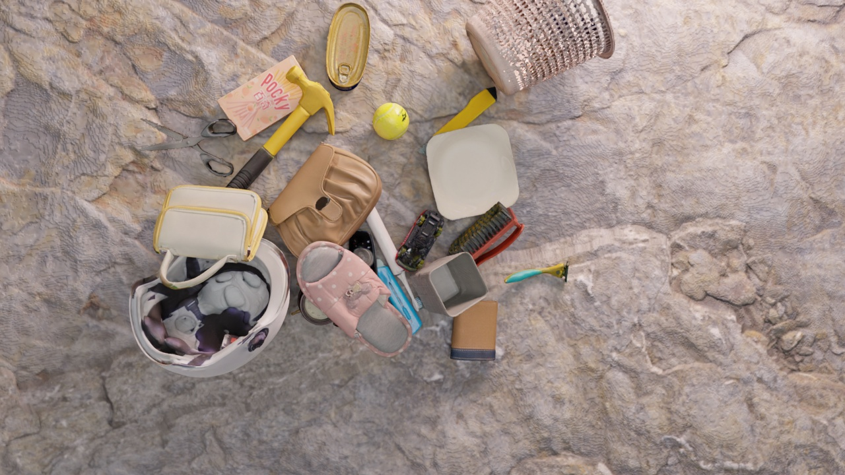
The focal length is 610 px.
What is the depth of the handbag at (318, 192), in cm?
105.7
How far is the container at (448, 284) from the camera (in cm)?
108.7
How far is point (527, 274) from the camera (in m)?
1.148
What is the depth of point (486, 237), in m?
1.085
